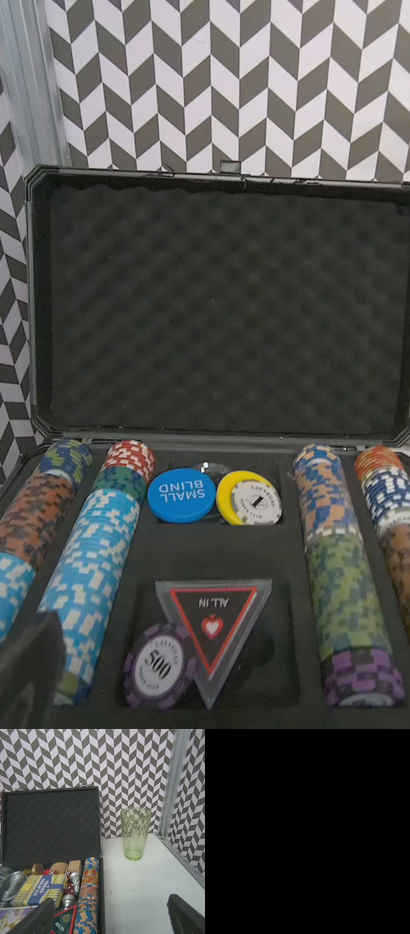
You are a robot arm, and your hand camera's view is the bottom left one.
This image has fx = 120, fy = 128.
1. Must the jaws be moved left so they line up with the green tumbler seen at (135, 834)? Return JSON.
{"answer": false}
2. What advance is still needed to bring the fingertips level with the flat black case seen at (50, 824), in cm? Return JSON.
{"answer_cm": 26.3}
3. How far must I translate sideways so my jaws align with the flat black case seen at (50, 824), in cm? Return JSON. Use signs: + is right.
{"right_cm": -15.4}
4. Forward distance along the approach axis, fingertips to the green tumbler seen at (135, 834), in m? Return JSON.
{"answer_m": 0.219}
